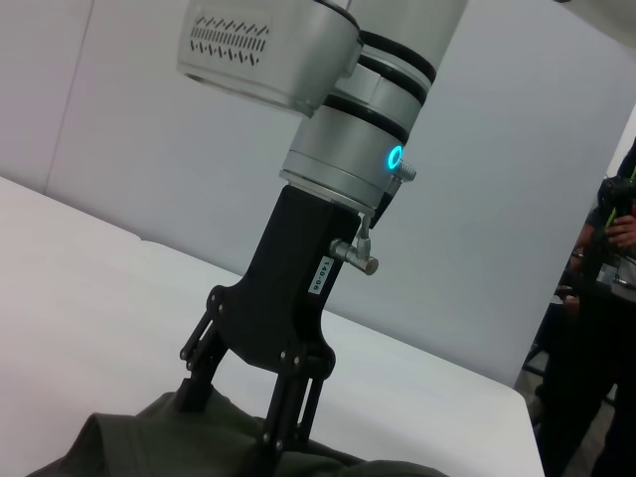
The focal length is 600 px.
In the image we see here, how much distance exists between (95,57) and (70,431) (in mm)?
678

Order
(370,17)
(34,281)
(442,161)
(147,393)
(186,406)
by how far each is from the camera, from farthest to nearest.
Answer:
(442,161) > (34,281) > (147,393) > (186,406) > (370,17)

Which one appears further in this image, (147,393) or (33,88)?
(33,88)

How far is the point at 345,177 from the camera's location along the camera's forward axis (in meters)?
0.32

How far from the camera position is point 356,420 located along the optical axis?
56.5 centimetres

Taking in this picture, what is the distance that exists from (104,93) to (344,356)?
1.792ft

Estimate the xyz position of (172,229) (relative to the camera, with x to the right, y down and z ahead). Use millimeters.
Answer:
(-214, -21, 934)

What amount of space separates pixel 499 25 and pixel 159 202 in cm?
54.4

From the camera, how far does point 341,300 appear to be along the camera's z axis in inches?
34.80

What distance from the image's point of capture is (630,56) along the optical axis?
0.77 metres

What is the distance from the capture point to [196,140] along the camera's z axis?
903 millimetres

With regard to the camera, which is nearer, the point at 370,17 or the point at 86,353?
the point at 370,17

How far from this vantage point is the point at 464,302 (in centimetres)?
85.0

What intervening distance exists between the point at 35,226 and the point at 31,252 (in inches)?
4.53

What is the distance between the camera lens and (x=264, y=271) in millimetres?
340

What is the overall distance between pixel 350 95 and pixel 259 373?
0.35 m

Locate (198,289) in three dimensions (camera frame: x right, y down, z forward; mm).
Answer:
(-145, 61, 779)

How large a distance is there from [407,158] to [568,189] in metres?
0.21

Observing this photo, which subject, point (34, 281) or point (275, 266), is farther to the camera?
point (34, 281)

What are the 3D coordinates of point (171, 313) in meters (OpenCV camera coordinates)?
(-0.155, 0.078, 0.671)

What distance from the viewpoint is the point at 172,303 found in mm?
700

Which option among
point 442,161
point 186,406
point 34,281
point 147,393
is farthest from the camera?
point 442,161

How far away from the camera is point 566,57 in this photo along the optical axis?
0.78 meters
